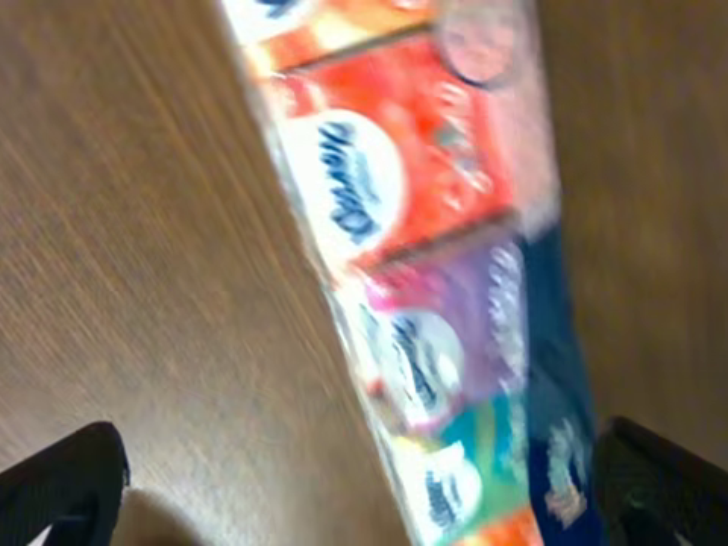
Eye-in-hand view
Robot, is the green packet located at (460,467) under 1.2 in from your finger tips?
no
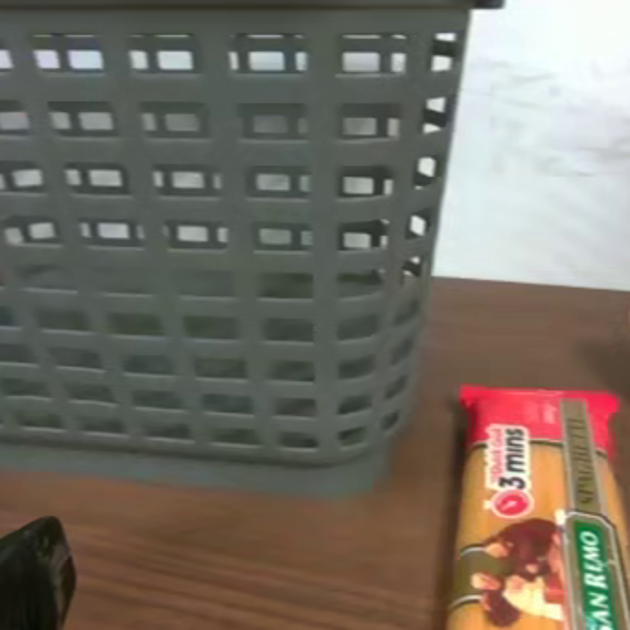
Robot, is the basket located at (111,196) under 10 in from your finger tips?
yes
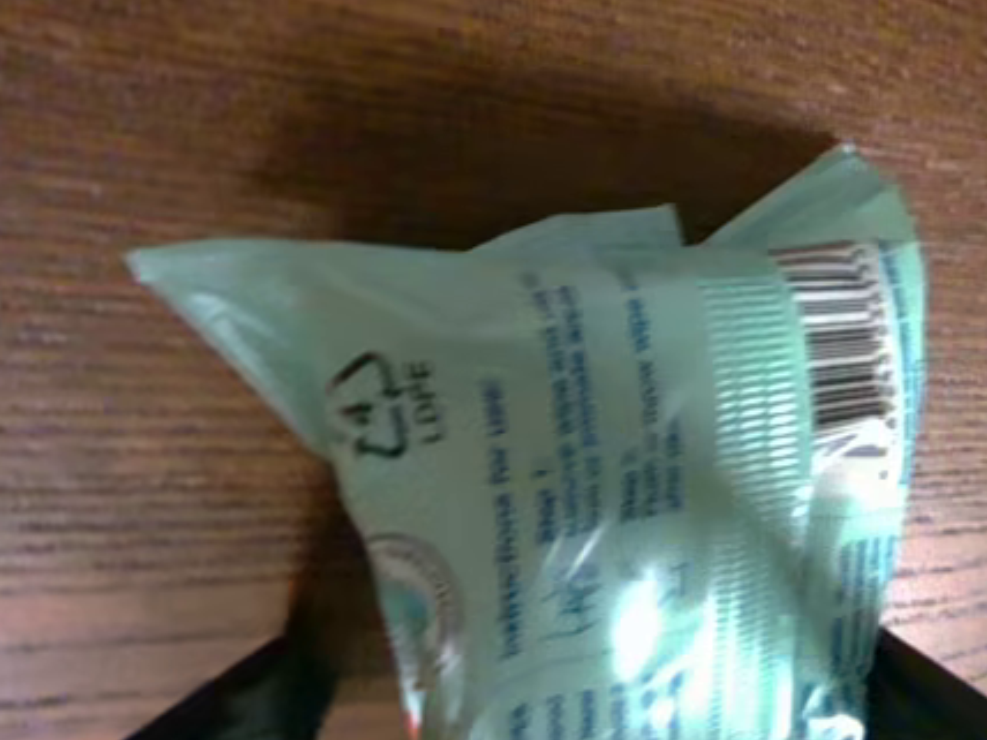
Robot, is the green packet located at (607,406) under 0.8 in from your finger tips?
no
